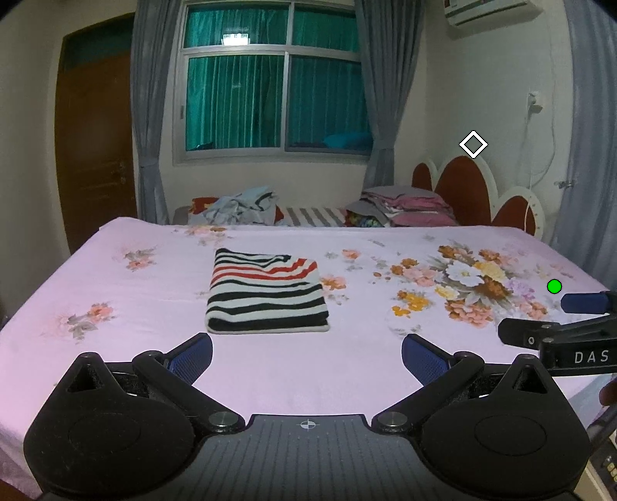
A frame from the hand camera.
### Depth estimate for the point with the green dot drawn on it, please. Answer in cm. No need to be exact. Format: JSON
{"estimate_cm": 67}

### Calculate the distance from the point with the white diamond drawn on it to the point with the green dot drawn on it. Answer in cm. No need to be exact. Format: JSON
{"estimate_cm": 137}

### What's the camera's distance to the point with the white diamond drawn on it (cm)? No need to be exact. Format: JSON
{"estimate_cm": 163}

